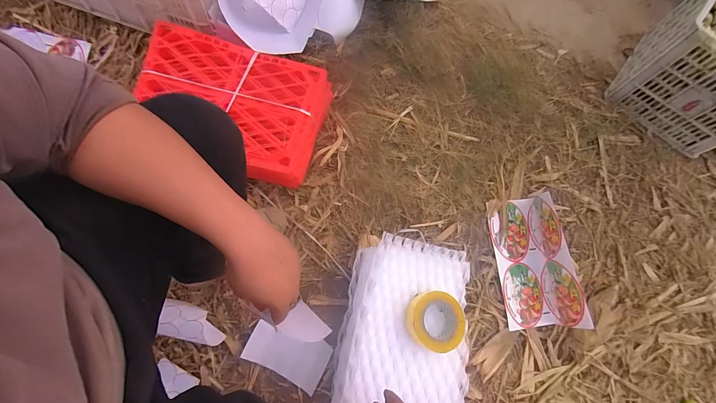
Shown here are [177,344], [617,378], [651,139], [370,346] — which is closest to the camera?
[370,346]

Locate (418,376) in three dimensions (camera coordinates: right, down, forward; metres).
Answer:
(0.129, 0.373, 0.661)

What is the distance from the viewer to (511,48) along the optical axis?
997 millimetres

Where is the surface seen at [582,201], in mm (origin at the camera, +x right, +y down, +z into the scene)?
(626, 0, 872)

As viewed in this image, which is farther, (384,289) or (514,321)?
(514,321)

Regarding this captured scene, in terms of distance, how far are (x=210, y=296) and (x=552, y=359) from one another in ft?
2.859

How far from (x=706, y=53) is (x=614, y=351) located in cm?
77.0

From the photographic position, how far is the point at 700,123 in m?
0.855

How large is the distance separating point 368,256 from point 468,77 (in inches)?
23.84

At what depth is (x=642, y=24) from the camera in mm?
1106

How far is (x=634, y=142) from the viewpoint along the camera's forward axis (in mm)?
910

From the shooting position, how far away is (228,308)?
75.0 centimetres

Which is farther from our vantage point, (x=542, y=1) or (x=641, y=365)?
(x=542, y=1)

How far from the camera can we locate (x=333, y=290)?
77.3 cm

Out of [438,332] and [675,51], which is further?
[675,51]

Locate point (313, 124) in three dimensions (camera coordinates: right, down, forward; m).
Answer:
(-0.110, -0.187, 0.758)

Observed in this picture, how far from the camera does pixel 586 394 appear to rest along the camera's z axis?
0.778m

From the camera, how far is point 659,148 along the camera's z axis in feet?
3.030

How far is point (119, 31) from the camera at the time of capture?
82.3cm

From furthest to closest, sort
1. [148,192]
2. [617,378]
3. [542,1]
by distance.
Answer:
[542,1] > [617,378] > [148,192]

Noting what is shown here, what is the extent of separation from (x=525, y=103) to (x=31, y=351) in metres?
1.043

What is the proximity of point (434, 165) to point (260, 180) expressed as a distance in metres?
0.458

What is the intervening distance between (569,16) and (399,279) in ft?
3.640
